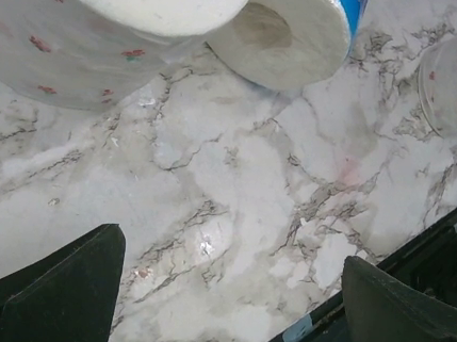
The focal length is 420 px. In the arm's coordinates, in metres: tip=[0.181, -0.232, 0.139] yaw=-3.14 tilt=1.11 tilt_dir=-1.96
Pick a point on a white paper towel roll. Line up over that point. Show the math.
White paper towel roll: pixel (76, 30)
Where the gripper would land: (109, 262)
Error right in the picture ~ -0.048 m
Error up in the picture ~ 0.086 m
Picture right, in the arm's axes = (cos(yaw), sin(yaw)) = (cos(-3.14), sin(-3.14)) = (-1.000, -0.002)
Picture up, in the arm's axes = (-sin(yaw), cos(yaw)) = (0.002, -1.000)
Move = error right * picture right + error up * picture up = -0.048 * (-1.000, -0.002) + 0.086 * (0.002, -1.000) = (0.048, -0.086) m
Target = tip + move = (0.181, -0.232) + (0.048, -0.086) = (0.229, -0.318) m
Distance to move = sqrt(0.048**2 + (-0.086)**2) = 0.098 m
Lined up already (within 0.02 m)? 0.098 >= 0.02, so no
